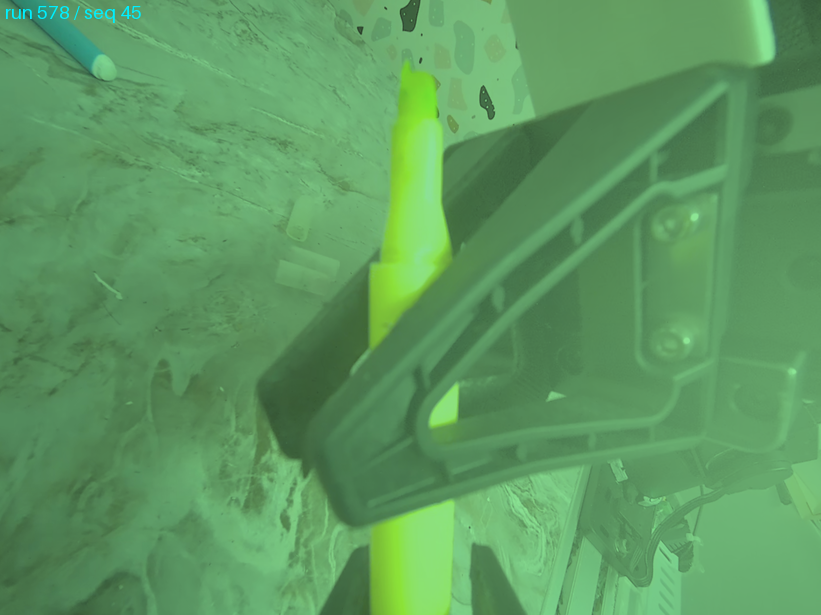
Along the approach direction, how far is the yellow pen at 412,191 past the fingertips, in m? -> 0.005
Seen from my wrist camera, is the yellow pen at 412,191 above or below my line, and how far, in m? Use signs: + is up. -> 0.082
